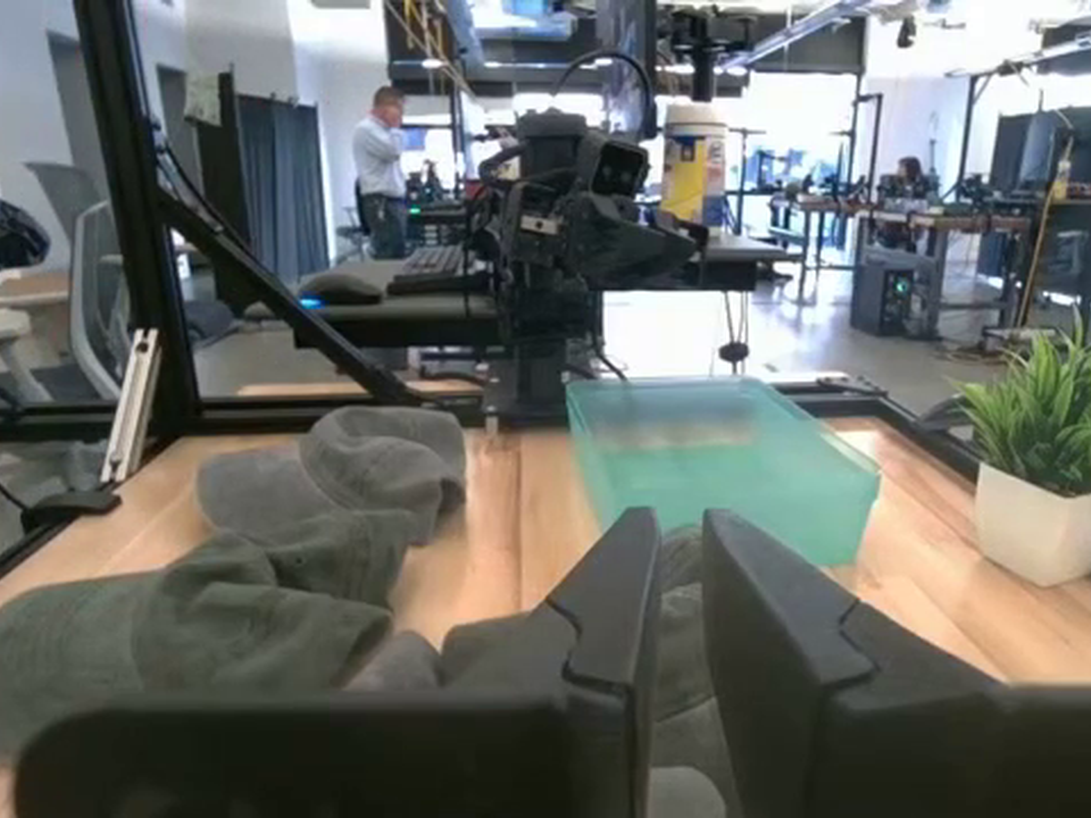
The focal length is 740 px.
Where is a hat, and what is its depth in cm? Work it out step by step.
Position in the image: (376, 462)
Opposite edges: (203, 463), (462, 478)
Apparent size = √((462 - 203)² + (478 - 463)²) = 259 px
Real size ≈ 16.9 cm
Depth = focal length × real size / apparent size = 740 × 16.9 / 259 = 48.3 cm
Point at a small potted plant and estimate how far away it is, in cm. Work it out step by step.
Position in the image: (1062, 416)
Opposite edges: (1069, 341), (1069, 578)
Apparent size = 578 - 341 = 237 px
Real size ≈ 15.3 cm
Depth = focal length × real size / apparent size = 740 × 15.3 / 237 = 47.8 cm
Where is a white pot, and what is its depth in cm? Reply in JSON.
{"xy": [1046, 532], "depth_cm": 46.1}
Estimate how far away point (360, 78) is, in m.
4.532
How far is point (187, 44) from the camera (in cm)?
438.7
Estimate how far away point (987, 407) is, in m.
0.493
